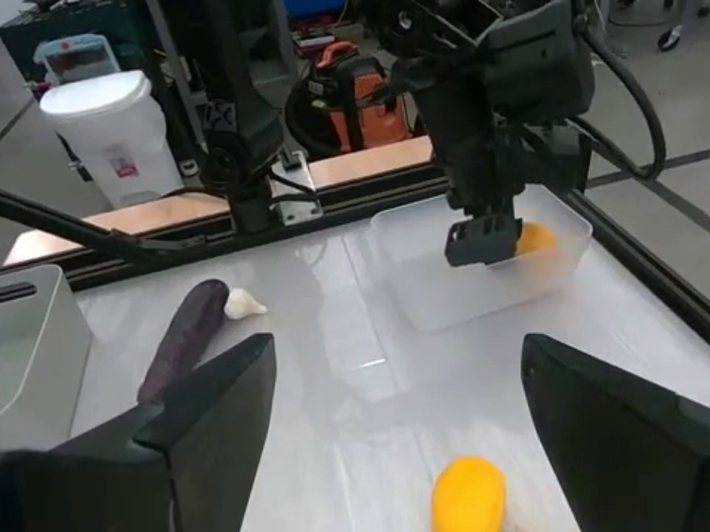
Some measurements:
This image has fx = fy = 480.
Q1. Imagine someone sliding the yellow fruit located at x=468, y=501 over to the small dark purple eggplant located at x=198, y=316. Right or left, in the image?
(A) right (B) left
A1. B

Q2. To bring the small dark purple eggplant over to the yellow fruit located at x=468, y=501, does the robot need to move it down or up in the image?
(A) up (B) down
A2. B

Q3. The yellow fruit located at x=468, y=501 is staying where it is; to get the small dark purple eggplant there, must it go farther from the camera or closer to it?
(A) farther (B) closer
A3. B

